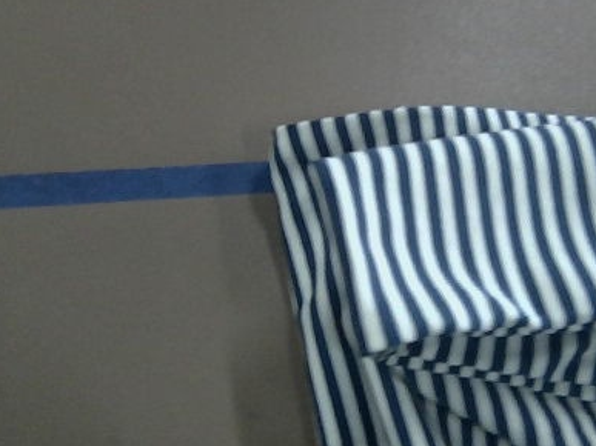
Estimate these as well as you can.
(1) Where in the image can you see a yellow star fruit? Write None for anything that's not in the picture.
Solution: None
(2) Give a pixel on the shirt, and its distance along the optical axis in inches. Write None for anything that's not in the picture.
Solution: 593,391, 7 inches
